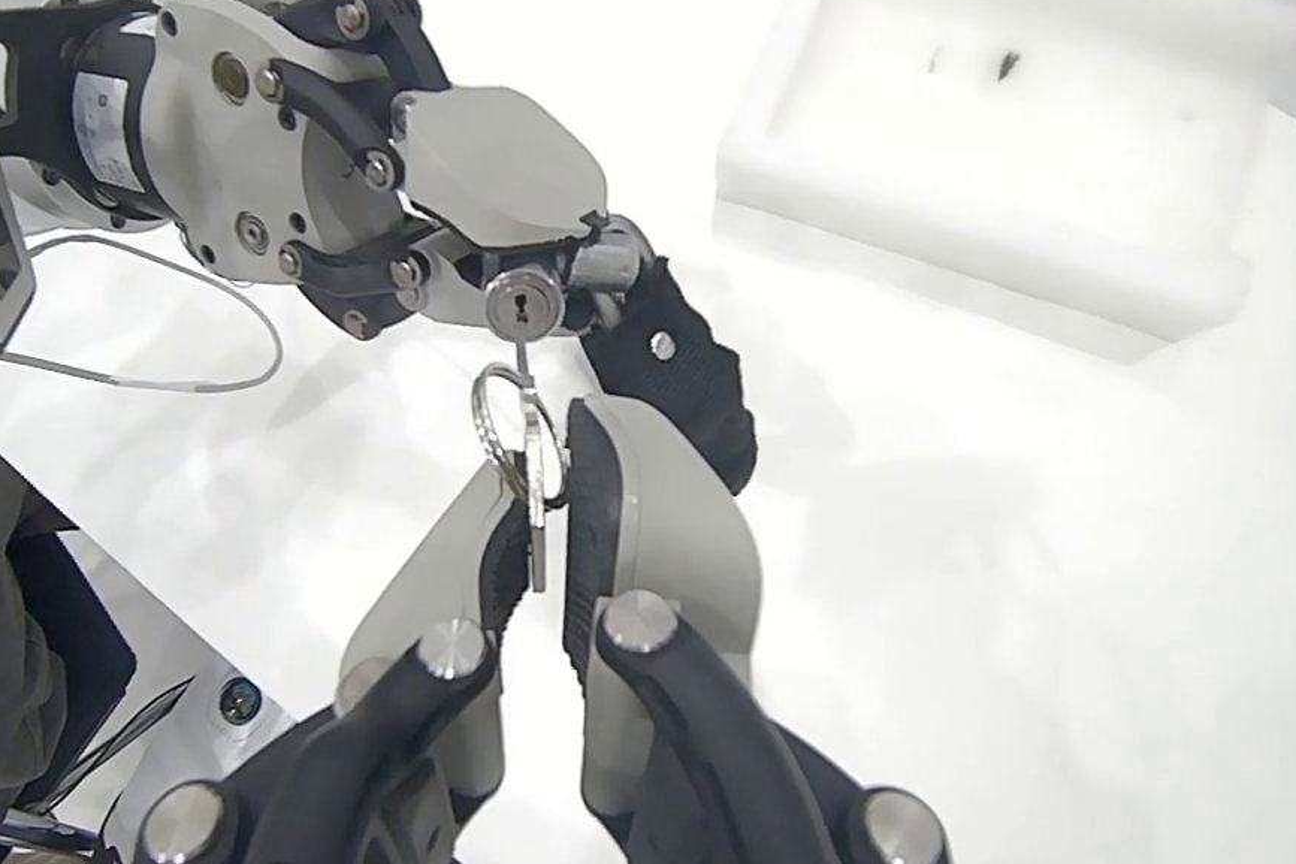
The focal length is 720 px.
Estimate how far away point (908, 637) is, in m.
0.375
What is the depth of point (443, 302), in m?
0.192
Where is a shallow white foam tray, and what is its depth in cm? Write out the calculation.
Location: (985, 138)
Edges: (773, 30), (1248, 178)
Apparent span = √((1248 - 773)² + (178 - 30)²) = 498 px
Real span ≈ 25.6 cm
Distance = focal length × real span / apparent span = 720 × 25.6 / 498 = 37.0 cm
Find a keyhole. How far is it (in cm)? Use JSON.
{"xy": [519, 304], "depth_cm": 18.1}
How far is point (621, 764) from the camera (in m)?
0.090
